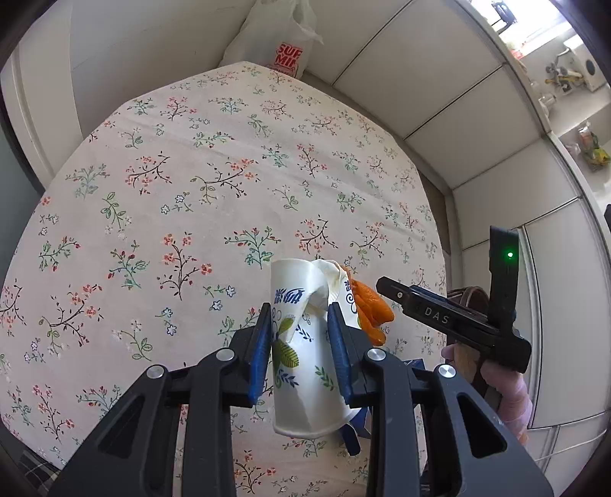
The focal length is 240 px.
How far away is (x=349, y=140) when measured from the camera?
37.6cm

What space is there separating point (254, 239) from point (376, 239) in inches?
6.94

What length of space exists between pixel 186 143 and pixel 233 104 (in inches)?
4.25

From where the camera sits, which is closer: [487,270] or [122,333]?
[122,333]

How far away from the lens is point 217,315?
0.631 ft

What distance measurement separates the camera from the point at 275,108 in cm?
31.5

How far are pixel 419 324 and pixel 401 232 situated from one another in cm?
14.8

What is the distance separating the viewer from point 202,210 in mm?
215

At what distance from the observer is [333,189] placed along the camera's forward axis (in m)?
0.308

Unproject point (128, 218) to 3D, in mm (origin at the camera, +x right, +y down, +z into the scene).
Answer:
(-161, -32, 175)

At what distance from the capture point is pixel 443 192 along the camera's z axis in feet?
3.550

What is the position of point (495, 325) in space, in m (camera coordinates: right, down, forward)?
(0.152, 0.057, 0.130)

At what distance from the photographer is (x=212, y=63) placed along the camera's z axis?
0.528m

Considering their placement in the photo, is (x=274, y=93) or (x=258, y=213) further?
(x=274, y=93)

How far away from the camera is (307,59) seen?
0.635m

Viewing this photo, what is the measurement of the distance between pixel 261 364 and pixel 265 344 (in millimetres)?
14

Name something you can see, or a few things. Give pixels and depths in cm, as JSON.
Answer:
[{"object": "crushed white paper cup", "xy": [305, 344], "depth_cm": 10.0}]
